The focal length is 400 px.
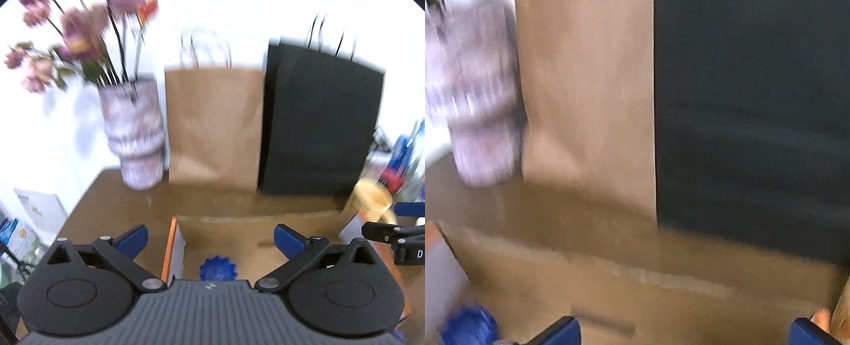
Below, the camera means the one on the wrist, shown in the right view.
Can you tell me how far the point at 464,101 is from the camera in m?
0.452

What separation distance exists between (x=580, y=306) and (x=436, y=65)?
0.328m

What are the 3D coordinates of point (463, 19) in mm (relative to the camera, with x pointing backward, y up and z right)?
(-406, 181, -202)

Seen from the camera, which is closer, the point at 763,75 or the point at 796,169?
the point at 763,75

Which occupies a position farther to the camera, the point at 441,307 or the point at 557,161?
the point at 557,161

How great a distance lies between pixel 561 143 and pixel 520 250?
0.190m

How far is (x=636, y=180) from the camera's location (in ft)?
1.409

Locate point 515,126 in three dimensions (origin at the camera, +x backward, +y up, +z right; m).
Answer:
(-0.523, 0.065, -0.165)

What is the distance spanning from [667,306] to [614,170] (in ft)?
0.640

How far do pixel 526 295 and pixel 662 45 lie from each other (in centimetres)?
24.7

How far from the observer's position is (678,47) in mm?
316

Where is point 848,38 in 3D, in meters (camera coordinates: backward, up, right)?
(-0.248, 0.102, 0.147)

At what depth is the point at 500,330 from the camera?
314mm

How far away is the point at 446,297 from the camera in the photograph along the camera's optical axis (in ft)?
1.106

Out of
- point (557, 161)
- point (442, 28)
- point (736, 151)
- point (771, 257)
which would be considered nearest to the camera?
point (736, 151)

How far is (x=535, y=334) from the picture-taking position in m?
0.310

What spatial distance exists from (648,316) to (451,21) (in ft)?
1.240

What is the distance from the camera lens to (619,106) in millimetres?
406

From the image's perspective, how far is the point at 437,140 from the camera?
0.714 meters

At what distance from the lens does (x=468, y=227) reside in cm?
45.1

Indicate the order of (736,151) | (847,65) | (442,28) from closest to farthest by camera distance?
(847,65), (736,151), (442,28)

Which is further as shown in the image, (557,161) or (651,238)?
(557,161)

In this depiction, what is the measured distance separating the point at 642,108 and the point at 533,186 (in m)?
0.196
